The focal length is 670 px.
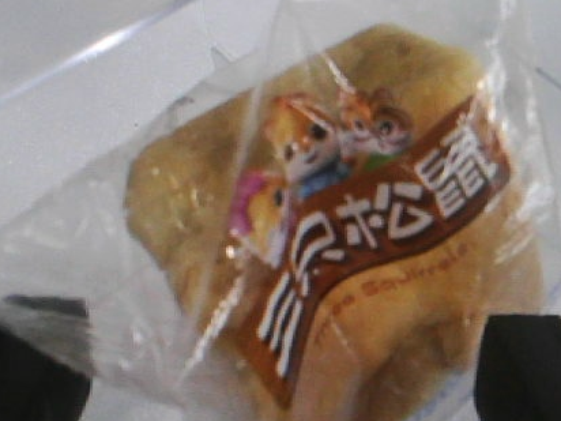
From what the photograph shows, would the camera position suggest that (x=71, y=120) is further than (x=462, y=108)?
Yes

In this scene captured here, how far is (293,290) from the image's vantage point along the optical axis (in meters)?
0.111

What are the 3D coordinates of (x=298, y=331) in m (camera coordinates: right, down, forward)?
(0.003, 0.020, 0.112)

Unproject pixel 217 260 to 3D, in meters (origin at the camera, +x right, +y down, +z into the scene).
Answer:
(-0.010, 0.008, 0.110)

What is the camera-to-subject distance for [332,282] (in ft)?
0.378

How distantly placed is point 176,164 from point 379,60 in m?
0.044

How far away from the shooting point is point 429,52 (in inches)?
5.10

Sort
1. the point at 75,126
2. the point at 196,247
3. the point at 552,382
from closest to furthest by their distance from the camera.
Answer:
1. the point at 552,382
2. the point at 196,247
3. the point at 75,126

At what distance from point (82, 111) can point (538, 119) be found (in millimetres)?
236

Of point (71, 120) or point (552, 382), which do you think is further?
point (71, 120)

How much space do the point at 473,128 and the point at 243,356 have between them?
0.060m

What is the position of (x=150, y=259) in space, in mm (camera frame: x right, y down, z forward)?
(-22, 8, 114)

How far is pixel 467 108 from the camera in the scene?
0.411 feet

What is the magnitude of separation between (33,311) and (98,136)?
254 mm

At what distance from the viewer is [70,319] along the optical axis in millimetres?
100

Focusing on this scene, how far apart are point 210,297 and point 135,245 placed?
0.017 meters

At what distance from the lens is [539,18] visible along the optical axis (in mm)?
377

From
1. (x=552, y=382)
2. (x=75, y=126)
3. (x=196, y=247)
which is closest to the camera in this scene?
(x=552, y=382)

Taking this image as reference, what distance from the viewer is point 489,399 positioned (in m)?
0.105

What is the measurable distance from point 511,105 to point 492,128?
23.3 centimetres

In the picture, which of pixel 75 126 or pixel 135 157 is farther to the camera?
pixel 75 126

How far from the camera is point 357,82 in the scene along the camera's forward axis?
123mm

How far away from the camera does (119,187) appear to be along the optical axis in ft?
0.389
